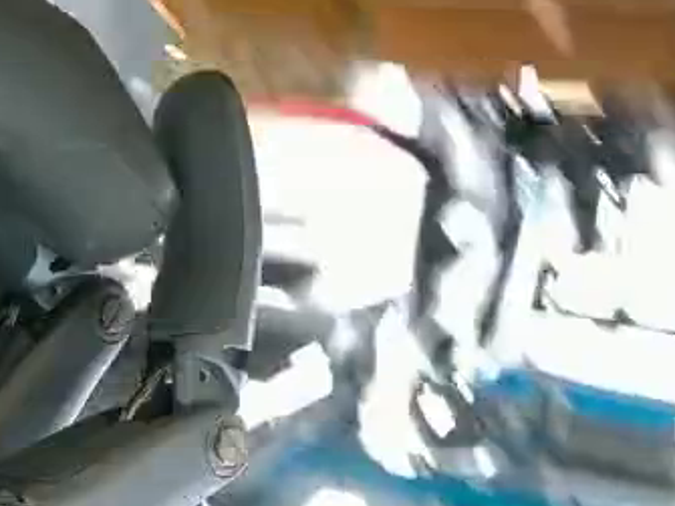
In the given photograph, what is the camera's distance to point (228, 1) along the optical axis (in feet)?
0.71

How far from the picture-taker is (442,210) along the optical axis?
6.461 ft

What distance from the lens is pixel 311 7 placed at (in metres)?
0.21

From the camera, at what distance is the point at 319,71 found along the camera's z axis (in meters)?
0.20

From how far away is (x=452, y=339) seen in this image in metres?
2.02
